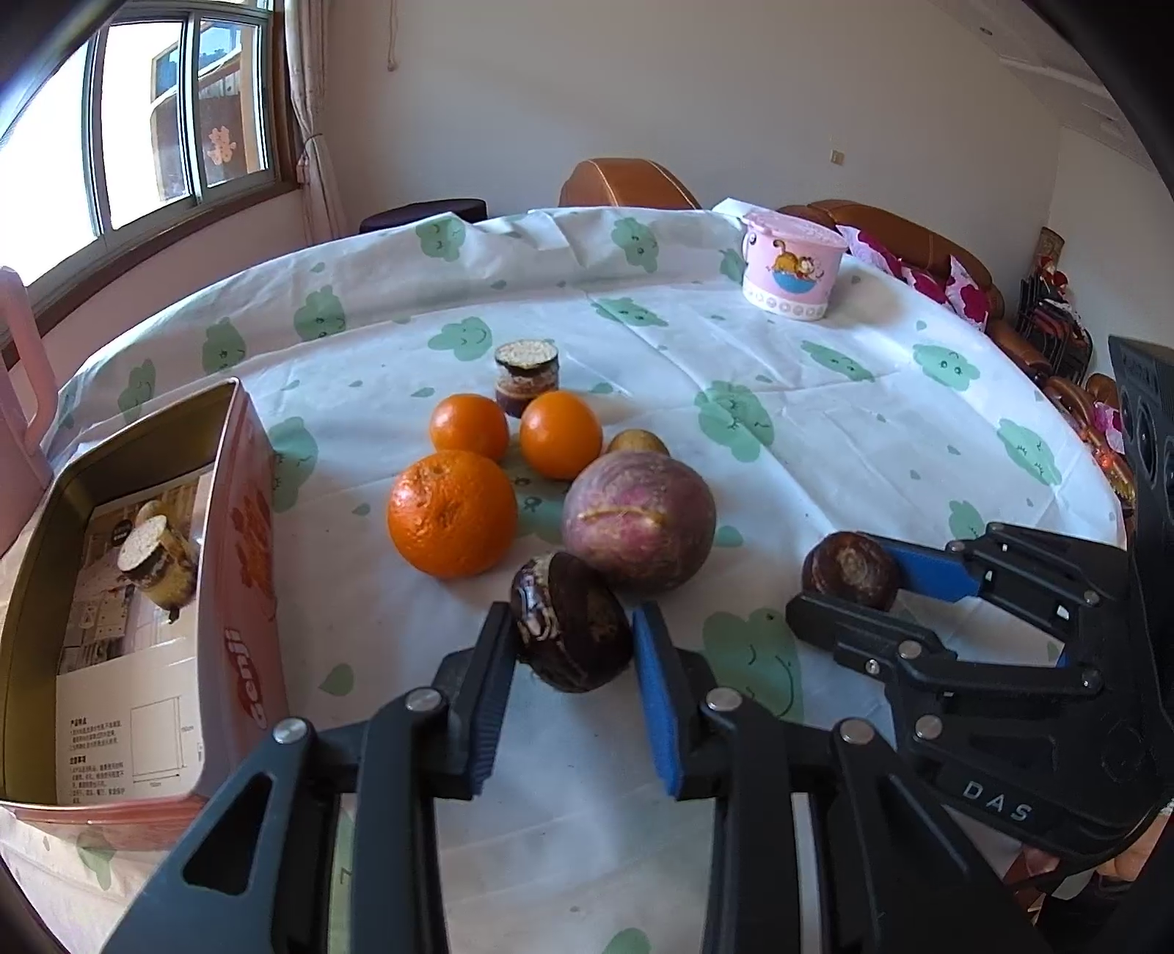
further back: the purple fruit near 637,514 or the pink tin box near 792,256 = the pink tin box
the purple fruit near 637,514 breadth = 4.7 centimetres
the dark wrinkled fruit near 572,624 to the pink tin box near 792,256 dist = 36.2 centimetres
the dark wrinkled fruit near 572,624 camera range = 10.5 centimetres
